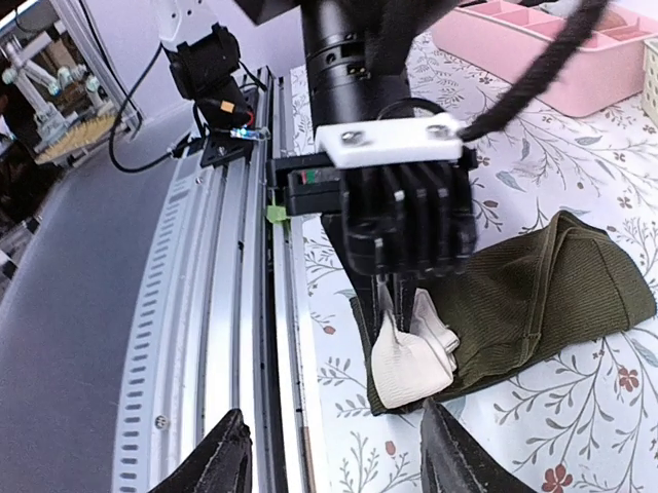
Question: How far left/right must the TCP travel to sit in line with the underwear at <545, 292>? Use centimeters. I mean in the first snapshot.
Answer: 12.2 right

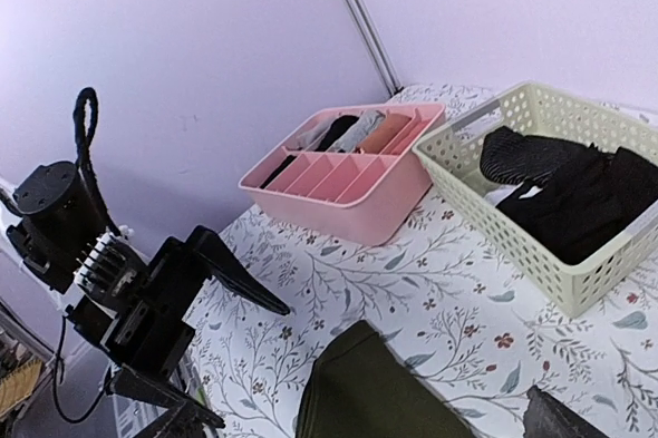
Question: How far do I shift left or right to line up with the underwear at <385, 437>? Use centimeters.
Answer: 2.2 right

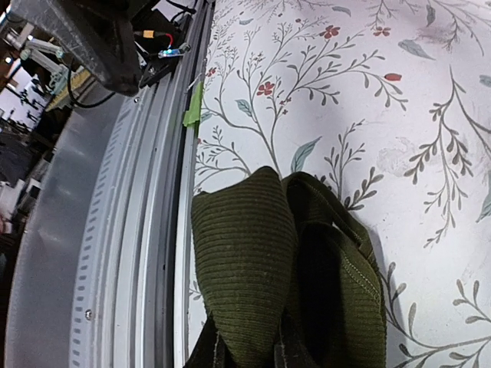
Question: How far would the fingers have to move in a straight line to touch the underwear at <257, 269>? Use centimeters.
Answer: 3.2

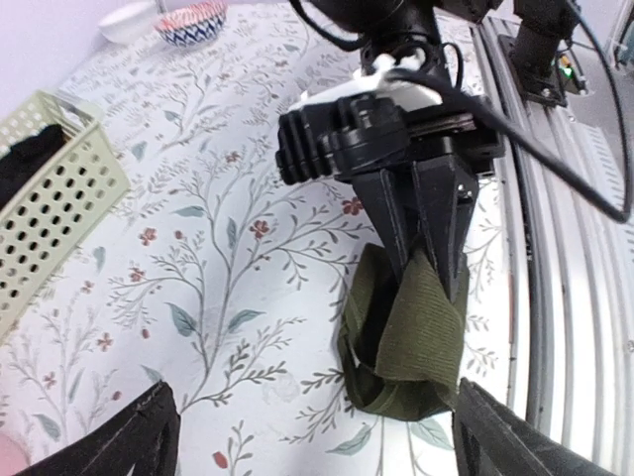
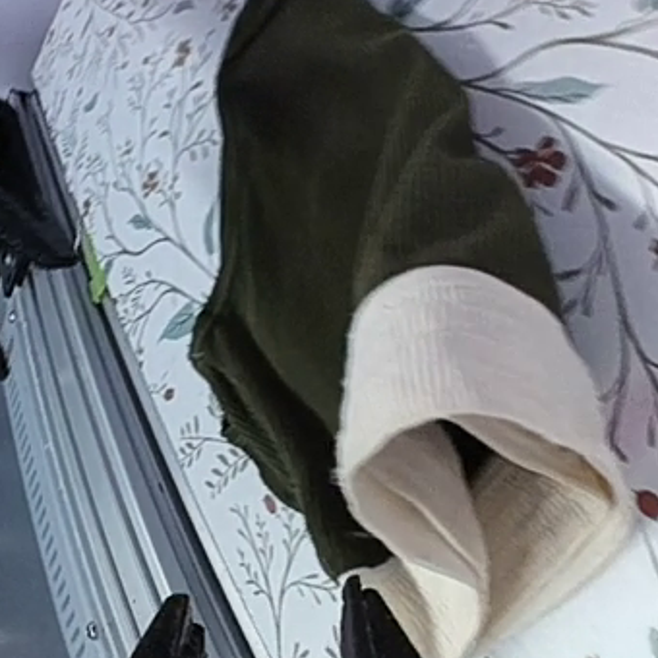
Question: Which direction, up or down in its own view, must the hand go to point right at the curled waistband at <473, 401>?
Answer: up

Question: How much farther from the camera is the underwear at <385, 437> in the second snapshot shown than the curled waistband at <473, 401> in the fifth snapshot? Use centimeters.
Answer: 19.0

